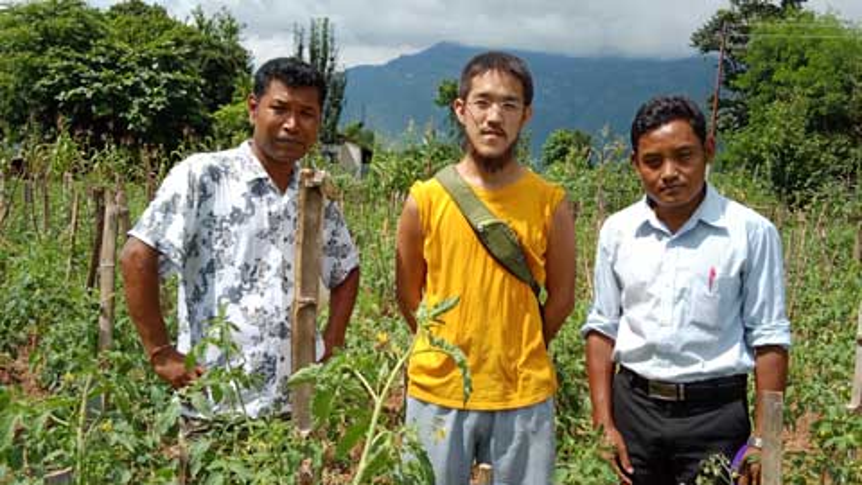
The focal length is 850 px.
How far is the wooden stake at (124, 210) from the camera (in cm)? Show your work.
Opposite edges: (121, 185), (126, 241)
Physical size ≈ 25.0 cm
Size in pixels = sqrt((126 - 121)^2 + (241 - 185)^2) = 56 px
Distance from the camera = focal length * physical size / size in pixels = 850 * 25.0 / 56 = 379.5 cm
